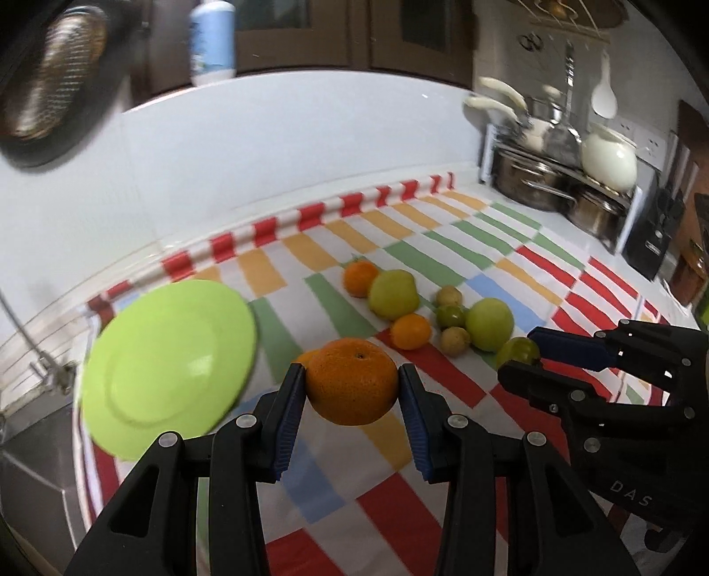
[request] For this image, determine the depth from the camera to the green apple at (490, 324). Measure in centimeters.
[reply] Approx. 21.1 cm
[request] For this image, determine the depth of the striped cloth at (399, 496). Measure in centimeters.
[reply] Approx. 14.3 cm
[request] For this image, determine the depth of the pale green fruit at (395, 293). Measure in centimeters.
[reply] Approx. 23.6 cm
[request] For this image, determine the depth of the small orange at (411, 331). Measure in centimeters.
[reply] Approx. 22.2 cm
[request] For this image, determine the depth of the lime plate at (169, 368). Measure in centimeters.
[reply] Approx. 21.5 cm
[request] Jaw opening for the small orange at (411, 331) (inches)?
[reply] Approx. 1.4 in
